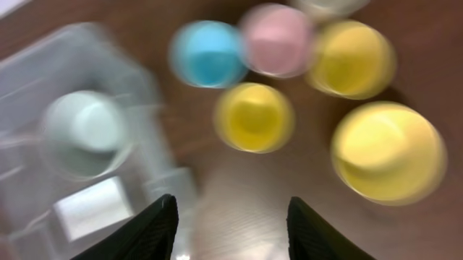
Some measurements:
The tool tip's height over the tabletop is 0.26 m.
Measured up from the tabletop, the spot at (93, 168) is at 0.05 m.
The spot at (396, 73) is 0.00 m above the tabletop.
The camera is 0.35 m above the tabletop.
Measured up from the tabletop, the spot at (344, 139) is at 0.00 m.
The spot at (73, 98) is 0.06 m above the tabletop.
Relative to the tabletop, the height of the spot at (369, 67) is 0.08 m.
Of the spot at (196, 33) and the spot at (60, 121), the spot at (196, 33) is higher.
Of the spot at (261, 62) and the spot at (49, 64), the spot at (261, 62) is higher.
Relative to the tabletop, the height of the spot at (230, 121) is 0.08 m.
